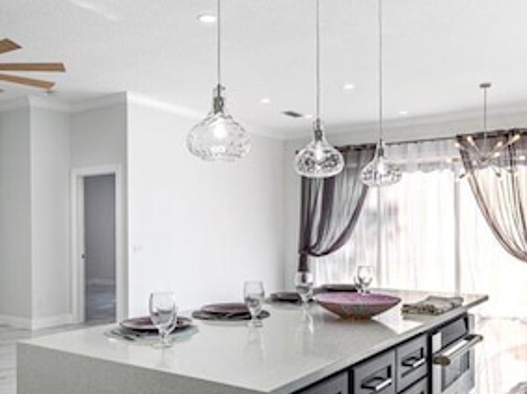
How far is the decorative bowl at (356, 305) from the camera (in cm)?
251.6
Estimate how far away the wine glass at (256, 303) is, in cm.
243.0
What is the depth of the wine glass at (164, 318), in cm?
197.1
